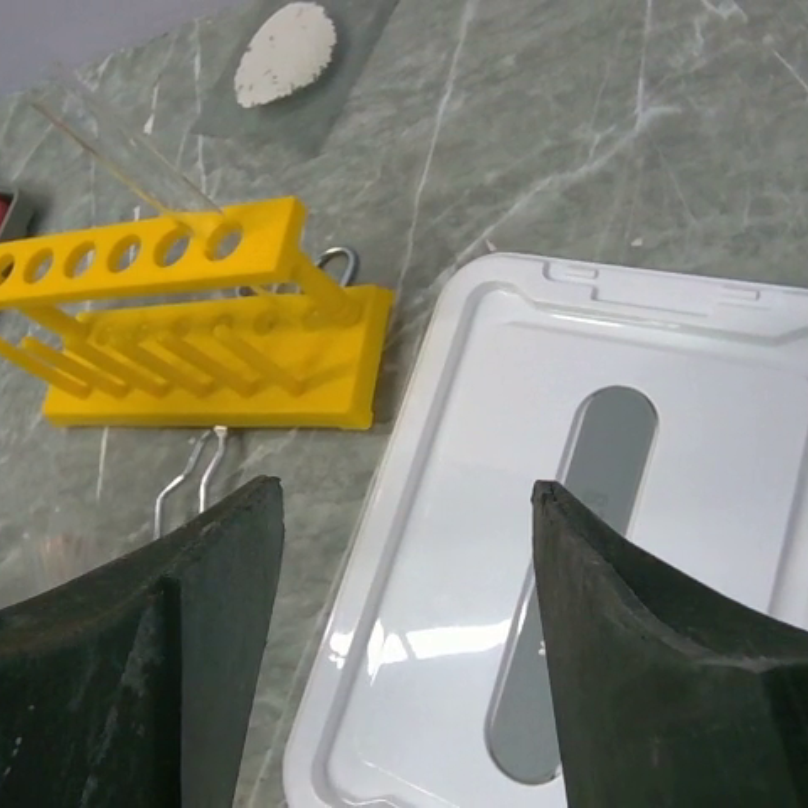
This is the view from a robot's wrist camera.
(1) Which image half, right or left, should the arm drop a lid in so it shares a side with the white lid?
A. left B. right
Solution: B
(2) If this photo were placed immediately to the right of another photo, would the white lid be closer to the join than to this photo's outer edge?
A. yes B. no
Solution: B
